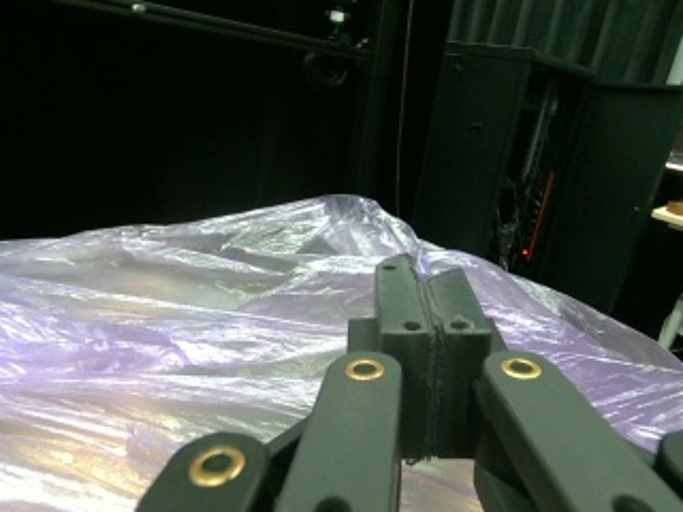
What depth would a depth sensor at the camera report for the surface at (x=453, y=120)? around 1.70m
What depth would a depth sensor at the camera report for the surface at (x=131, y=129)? around 1.33m
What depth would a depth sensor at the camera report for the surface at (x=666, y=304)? around 1.72m
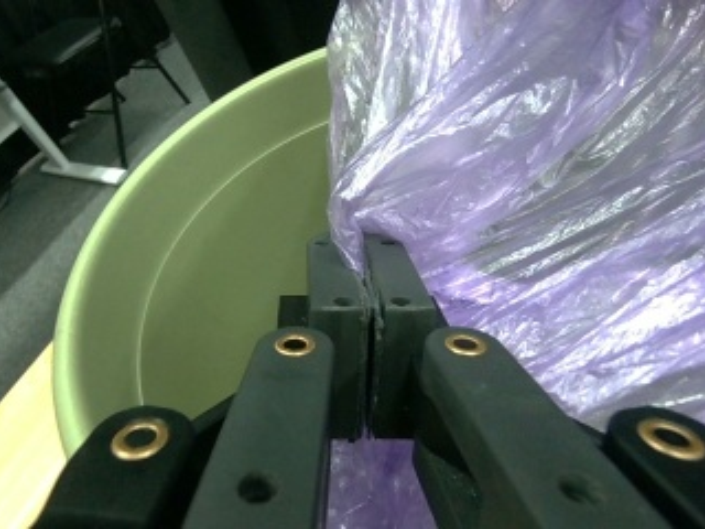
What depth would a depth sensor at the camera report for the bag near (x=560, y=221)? around 0.13m
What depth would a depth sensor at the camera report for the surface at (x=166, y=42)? around 2.29m
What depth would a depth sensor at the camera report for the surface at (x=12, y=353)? around 1.29m
